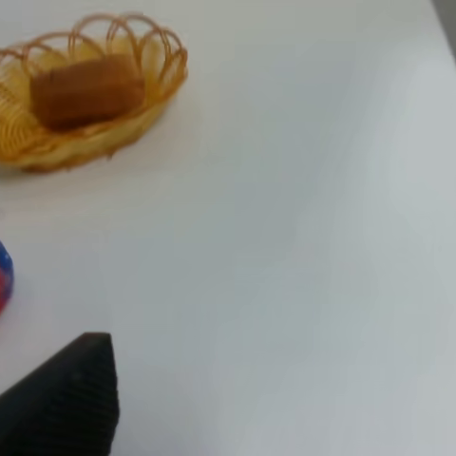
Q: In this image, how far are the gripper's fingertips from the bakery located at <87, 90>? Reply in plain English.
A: Measured at the fingertips, my distance to the bakery located at <87, 90> is 13.3 in.
